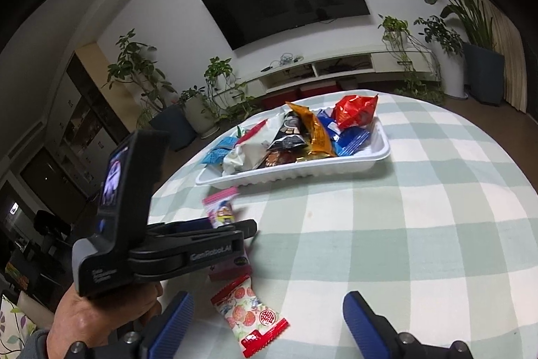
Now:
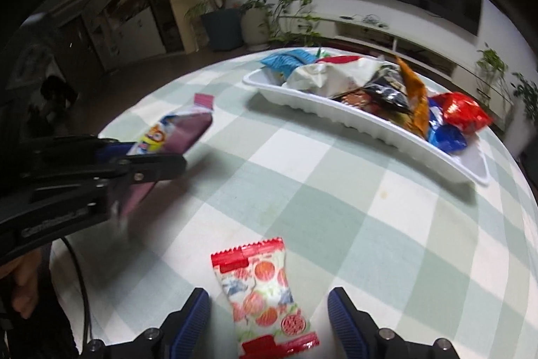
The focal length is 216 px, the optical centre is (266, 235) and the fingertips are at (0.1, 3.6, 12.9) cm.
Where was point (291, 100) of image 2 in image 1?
[232, 182]
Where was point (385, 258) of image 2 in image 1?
[321, 253]
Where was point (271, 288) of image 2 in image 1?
[245, 300]
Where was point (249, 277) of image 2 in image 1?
[232, 300]
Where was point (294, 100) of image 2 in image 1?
[233, 181]
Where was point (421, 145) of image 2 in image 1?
[323, 163]
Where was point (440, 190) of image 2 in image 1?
[353, 184]
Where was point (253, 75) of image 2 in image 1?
[202, 175]
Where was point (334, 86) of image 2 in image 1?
[254, 156]
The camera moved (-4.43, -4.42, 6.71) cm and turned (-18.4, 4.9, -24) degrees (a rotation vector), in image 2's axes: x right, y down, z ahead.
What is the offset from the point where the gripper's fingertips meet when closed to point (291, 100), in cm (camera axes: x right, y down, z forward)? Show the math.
Same point in image 1: (232, 182)
Lens distortion: too large to triangulate
Estimated depth ≈ 18.7 cm
Right of the camera ≈ 2.5 cm
Down from the camera ≈ -13.7 cm
Offset = (right, down, depth) − fingertips = (2.5, -13.7, 18.7) − (0.1, 3.6, 12.9) = (2.4, -17.3, 5.8) cm
Is that point where the fingertips would close? no
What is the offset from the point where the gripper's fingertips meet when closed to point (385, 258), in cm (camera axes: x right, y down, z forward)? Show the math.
Same point in image 1: (321, 253)
Lens distortion: too large to triangulate
Estimated depth ≈ 12.9 cm
Right of the camera ≈ 8.0 cm
Down from the camera ≈ 1.5 cm
Offset = (right, down, depth) − fingertips = (8.0, 1.5, 12.9) − (0.1, 3.6, 12.9) = (7.9, -2.1, 0.0) cm
Is that point where the fingertips would close? no
